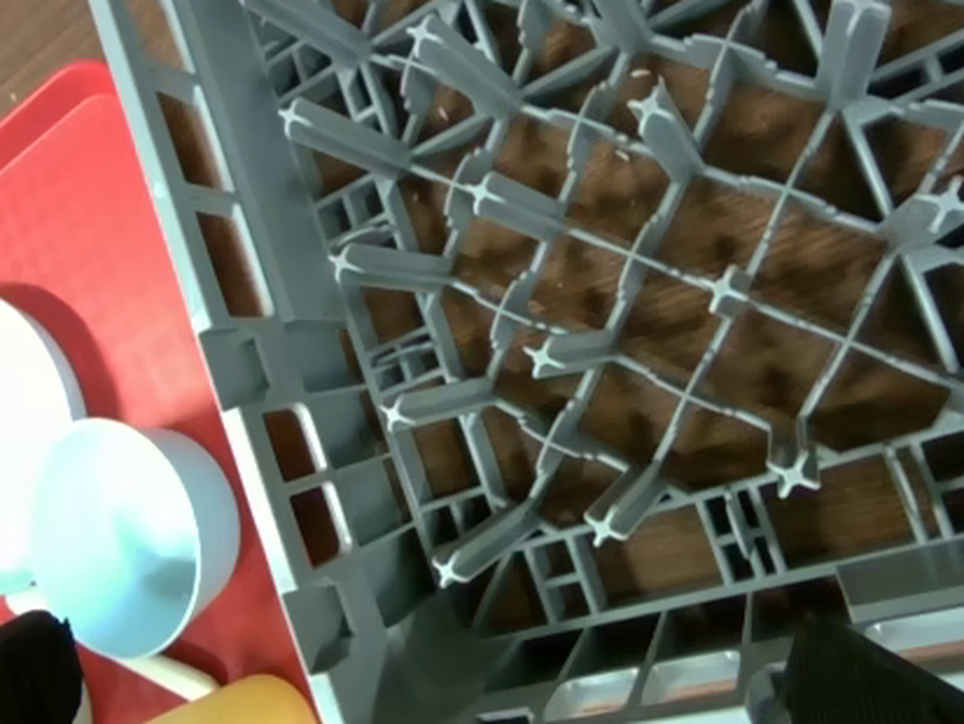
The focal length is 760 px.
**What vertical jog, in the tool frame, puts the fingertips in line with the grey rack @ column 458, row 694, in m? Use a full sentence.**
For the arm to point straight at the grey rack @ column 458, row 694, its up/down shift in the gripper's frame is 0.150 metres down.

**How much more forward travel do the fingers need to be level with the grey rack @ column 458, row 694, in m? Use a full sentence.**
Measured along the approach axis, the fingertips are short of the grey rack @ column 458, row 694 by 0.131 metres.

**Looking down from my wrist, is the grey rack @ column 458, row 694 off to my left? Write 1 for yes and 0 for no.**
0

